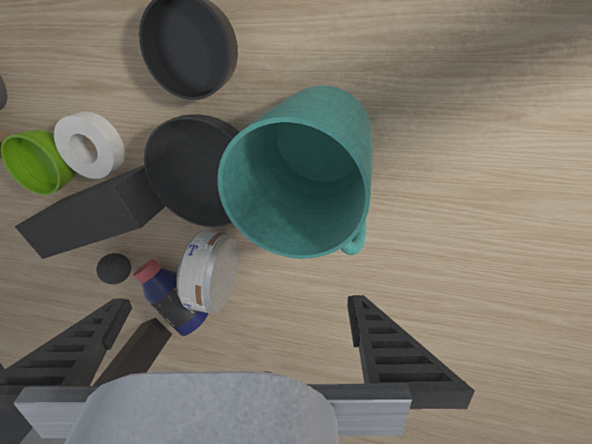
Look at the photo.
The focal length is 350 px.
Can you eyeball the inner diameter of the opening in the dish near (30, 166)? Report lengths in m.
0.065 metres
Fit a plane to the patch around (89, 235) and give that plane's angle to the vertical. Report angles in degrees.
90 degrees
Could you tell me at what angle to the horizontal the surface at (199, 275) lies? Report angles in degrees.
35 degrees
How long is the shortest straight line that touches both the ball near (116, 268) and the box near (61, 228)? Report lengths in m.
0.037 metres
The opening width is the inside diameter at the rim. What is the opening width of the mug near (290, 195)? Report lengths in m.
0.091 metres
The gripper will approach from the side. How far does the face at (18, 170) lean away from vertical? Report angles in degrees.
3 degrees
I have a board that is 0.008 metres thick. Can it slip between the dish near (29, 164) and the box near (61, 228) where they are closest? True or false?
True
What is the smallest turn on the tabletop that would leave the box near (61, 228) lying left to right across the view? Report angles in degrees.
24 degrees
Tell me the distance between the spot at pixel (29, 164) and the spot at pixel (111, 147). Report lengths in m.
0.136 metres
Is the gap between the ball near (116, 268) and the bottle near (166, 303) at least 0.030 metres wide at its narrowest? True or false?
False
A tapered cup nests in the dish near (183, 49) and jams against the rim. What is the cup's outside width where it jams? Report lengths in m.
0.075 metres
